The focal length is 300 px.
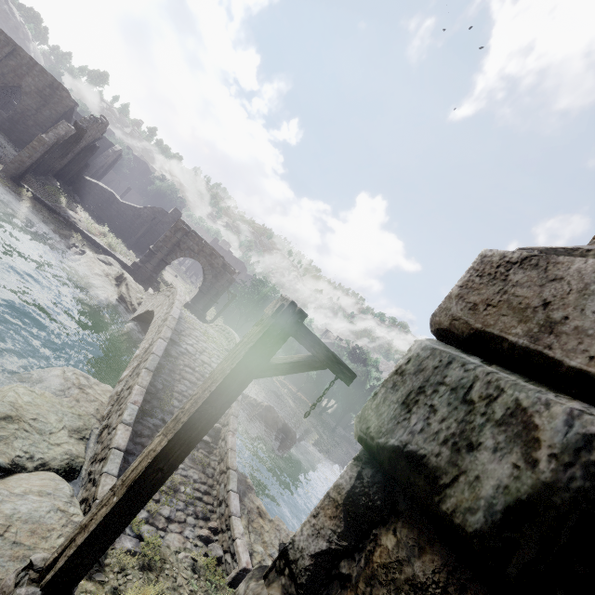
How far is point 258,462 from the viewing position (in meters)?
19.0

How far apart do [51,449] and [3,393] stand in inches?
72.3

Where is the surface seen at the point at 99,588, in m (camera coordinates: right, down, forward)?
(-3.30, 4.85, 4.95)

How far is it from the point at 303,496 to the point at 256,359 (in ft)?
72.3

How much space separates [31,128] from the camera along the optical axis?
2902 cm

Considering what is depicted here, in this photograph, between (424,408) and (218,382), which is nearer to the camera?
(424,408)

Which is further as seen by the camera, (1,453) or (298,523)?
(298,523)

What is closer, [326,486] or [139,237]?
[326,486]

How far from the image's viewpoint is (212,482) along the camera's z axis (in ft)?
31.2

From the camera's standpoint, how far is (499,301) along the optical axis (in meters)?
1.29

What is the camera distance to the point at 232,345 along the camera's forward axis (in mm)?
15453

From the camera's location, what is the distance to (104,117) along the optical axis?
27.4m

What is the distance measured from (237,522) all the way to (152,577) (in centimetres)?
268

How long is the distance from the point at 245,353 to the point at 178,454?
120cm

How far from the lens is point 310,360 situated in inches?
137

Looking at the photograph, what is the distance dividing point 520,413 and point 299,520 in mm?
20315

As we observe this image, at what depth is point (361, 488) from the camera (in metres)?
1.23

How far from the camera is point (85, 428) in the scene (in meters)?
8.10

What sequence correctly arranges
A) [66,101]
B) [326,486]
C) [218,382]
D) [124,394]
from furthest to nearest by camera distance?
[66,101] > [326,486] > [124,394] > [218,382]

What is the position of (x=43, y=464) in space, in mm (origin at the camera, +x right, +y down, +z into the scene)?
(-5325, 3495, 6230)

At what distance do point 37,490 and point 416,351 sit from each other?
7.24 metres

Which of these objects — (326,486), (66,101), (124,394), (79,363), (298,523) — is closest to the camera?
(124,394)

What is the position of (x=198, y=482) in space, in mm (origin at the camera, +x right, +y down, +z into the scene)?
(-3008, 5635, 9039)
